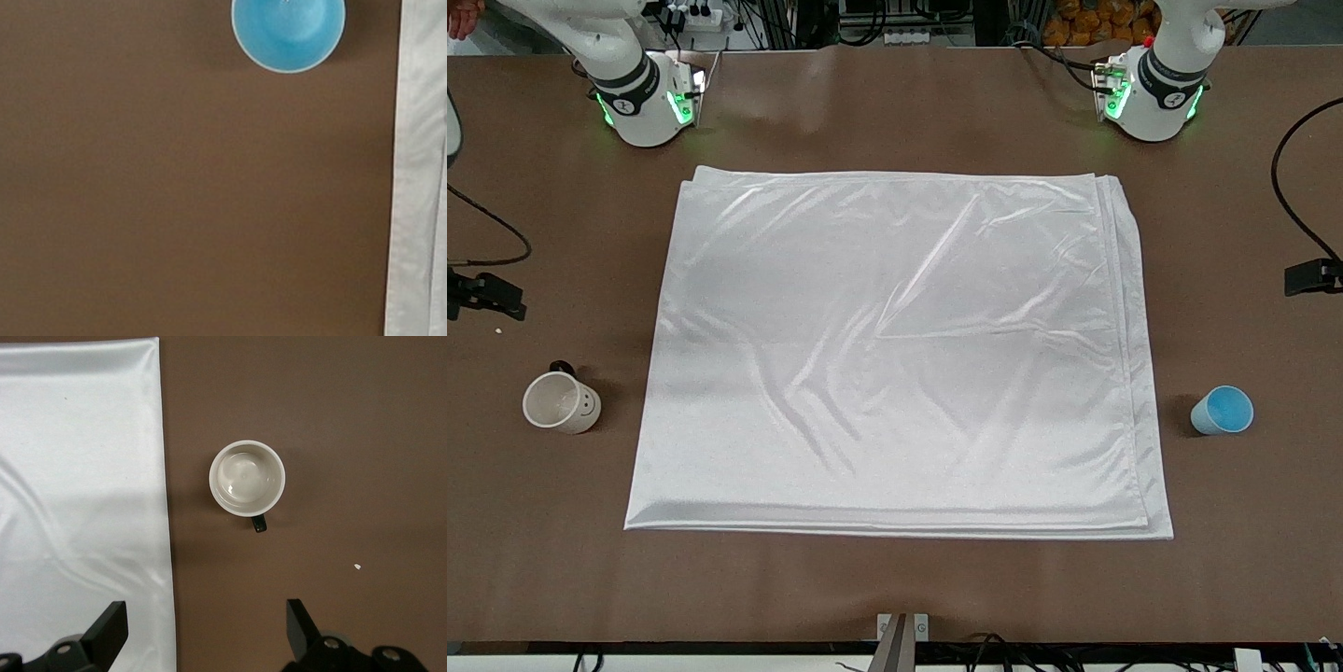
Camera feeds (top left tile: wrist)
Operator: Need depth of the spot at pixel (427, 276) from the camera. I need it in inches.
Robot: roughly 19.2 in
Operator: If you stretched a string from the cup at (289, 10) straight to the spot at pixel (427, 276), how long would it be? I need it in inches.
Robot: roughly 10.7 in
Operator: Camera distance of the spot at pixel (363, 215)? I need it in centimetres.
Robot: roughly 48.4 cm
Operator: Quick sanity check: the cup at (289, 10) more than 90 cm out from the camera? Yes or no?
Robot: no
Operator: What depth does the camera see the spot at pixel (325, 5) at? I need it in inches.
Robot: roughly 16.5 in
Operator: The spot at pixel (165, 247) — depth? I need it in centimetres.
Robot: roughly 52.8 cm
